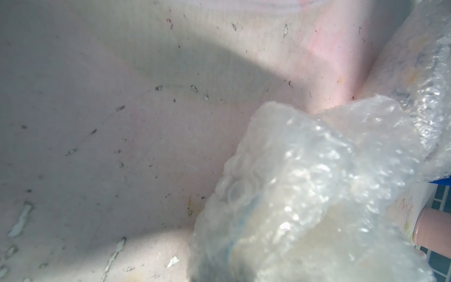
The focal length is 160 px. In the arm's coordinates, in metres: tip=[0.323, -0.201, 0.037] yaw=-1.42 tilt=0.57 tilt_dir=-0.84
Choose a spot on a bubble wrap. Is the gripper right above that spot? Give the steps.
Bubble wrap: at (409, 75)
Spot straight below the gripper: (205, 217)
Gap right in the image ≈ 0.180 m
Gap up in the image ≈ 0.102 m
Image right, in the arm's axes = (cos(yaw), sin(yaw)) = (cos(-1.42), sin(-1.42)) = (0.150, -0.989)
Image up, in the arm's axes = (-sin(yaw), cos(yaw)) = (0.989, 0.150)
Move = gap right × image right + gap up × image up = 0.180 × (0.150, -0.989) + 0.102 × (0.989, 0.150) = (0.128, -0.163) m
New position = tip + move = (0.323, -0.201) + (0.128, -0.163) = (0.451, -0.364) m
Distance to move = √(0.128² + (-0.163)²) = 0.207 m
Lined up (within 0.02 m)? 0.207 ≥ 0.02, so no
